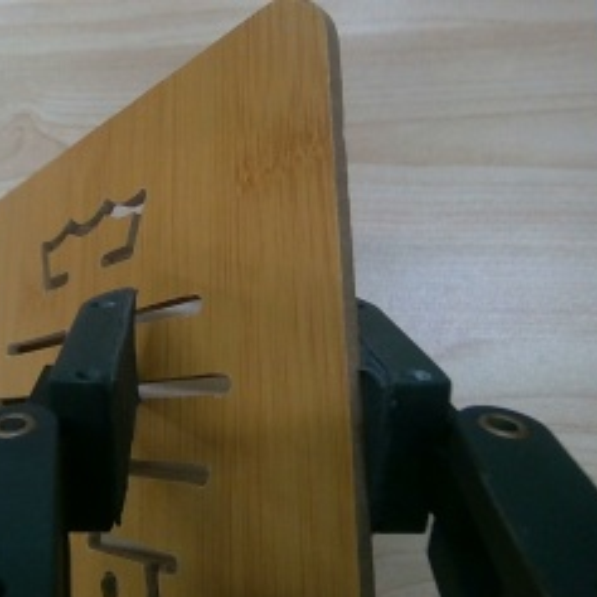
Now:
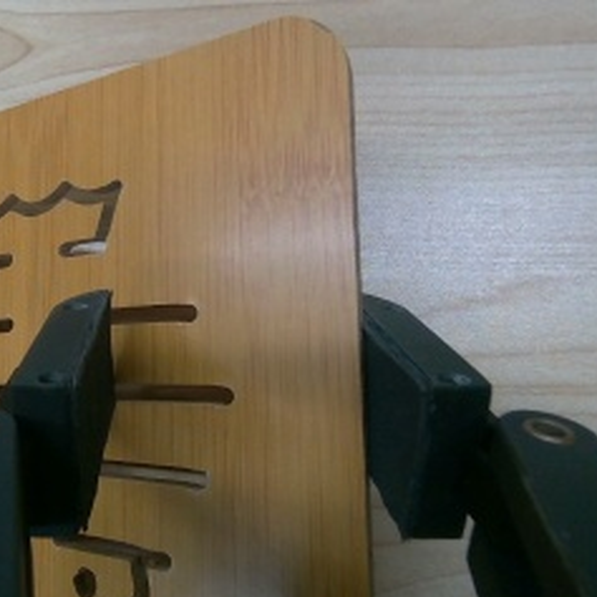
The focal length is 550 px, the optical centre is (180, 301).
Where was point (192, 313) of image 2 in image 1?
moved
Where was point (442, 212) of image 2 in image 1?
[400, 289]
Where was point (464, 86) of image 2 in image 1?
[413, 194]
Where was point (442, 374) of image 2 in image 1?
on the gripper
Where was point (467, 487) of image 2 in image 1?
on the gripper
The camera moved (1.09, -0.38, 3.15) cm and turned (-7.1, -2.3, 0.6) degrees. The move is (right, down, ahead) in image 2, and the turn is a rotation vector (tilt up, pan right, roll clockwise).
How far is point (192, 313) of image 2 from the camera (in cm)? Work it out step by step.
Match in image 1: it moved, so can't triangulate
Depth by eye ≈ 9.3 cm
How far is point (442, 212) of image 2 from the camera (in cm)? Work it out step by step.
Match in image 1: (400, 289)
Lens distortion: small
Corrected for the turn = (400, 289) rotated by (7.1, 2.3, -0.6) degrees = (428, 217)
Shift in x = 428 - 442 = -14 px
Pixels from centre = 428 - 180 = 248 px
Depth = (focal length · move right - pixels from centre · move ahead) / shift = (550 · 1.09 - 248 · 3.15) / (-14) = (599.5 - 781.2) / (-14) = -181.7 / (-14) = 13.0 cm
